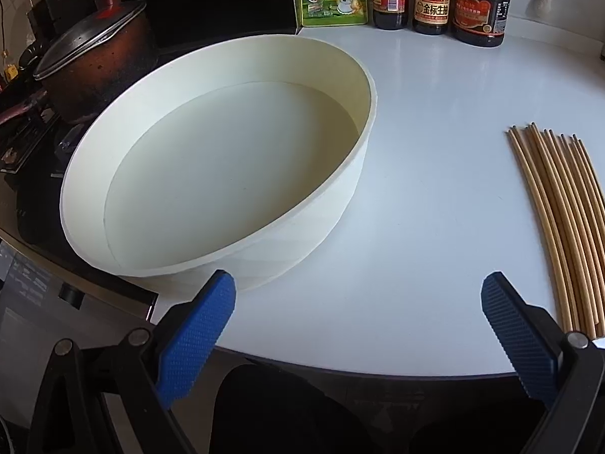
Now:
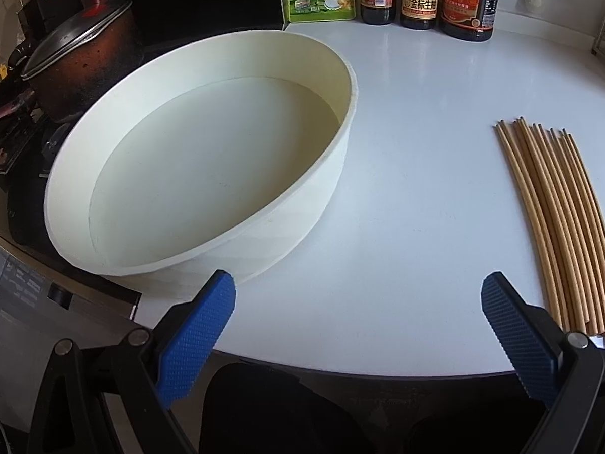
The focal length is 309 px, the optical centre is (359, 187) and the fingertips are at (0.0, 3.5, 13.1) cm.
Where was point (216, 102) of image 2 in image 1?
[233, 106]
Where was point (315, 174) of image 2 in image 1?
[337, 180]
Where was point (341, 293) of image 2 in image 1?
[356, 295]
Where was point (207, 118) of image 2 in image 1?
[224, 122]
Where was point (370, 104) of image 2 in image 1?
[386, 110]
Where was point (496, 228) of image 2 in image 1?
[509, 233]
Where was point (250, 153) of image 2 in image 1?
[269, 157]
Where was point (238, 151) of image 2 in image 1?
[257, 155]
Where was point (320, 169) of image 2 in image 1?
[342, 175]
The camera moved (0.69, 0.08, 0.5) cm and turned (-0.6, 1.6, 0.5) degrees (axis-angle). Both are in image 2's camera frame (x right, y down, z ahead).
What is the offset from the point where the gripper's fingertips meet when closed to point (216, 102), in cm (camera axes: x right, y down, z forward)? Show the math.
Same point in image 1: (233, 106)
Lens distortion: too large to triangulate
Depth by eye ≈ 30.5 cm
Right of the camera ≈ -15.7 cm
Down from the camera ≈ -9.3 cm
From the fingertips = (right, down, depth) - fingertips = (-15.7, -9.3, 30.5) - (0.0, 3.5, 13.1) = (-15.7, -12.8, 17.4) cm
Between the fingers? no
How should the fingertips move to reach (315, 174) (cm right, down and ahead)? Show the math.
Same point in image 1: (337, 180)
Lens distortion: too large to triangulate
Depth by eye ≈ 16.2 cm
Right of the camera = (x - centre x) * depth / focal length = (315 - 359) * 16.2 / 309 = -2.3 cm
Down from the camera = (y - centre y) * depth / focal length = (174 - 187) * 16.2 / 309 = -0.7 cm
From the fingertips = (right, down, depth) - fingertips = (-2.3, -0.7, 16.2) - (0.0, 3.5, 13.1) = (-2.3, -4.2, 3.1) cm
Between the fingers? no
